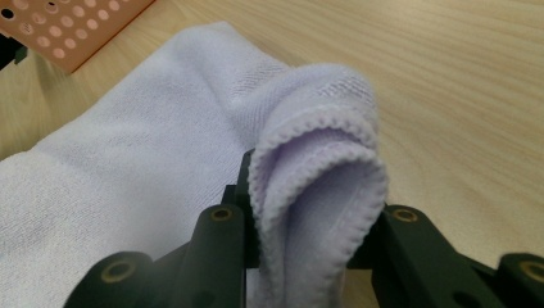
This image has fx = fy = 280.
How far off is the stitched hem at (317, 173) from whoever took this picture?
Its depth is about 6.8 cm.
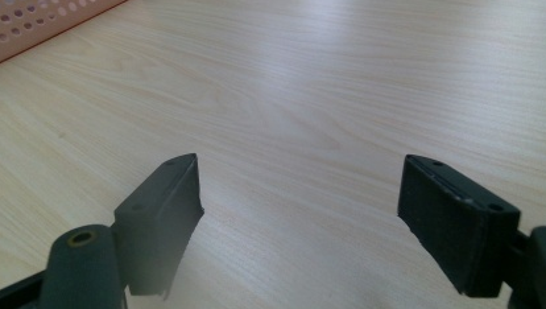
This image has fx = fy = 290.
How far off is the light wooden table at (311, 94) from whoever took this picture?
Its depth is about 23.0 cm.
